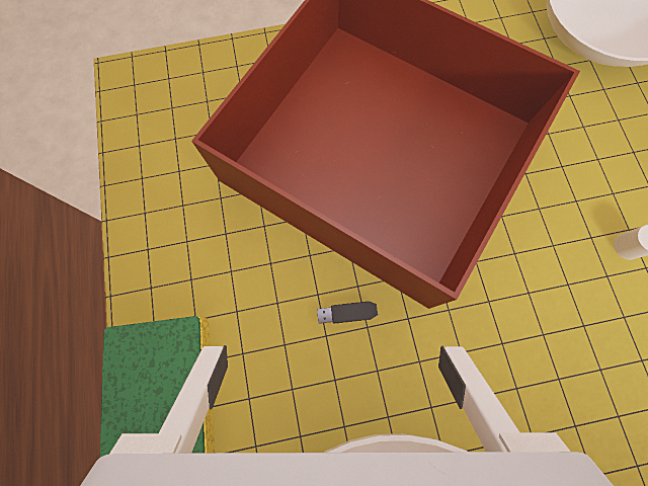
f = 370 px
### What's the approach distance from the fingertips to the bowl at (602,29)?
25.9cm

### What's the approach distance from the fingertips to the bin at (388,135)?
20.3cm

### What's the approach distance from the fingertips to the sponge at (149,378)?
7.1cm

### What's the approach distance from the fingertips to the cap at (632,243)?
12.2cm

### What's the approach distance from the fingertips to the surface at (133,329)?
9.1cm

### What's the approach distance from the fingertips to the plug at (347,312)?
10.8cm

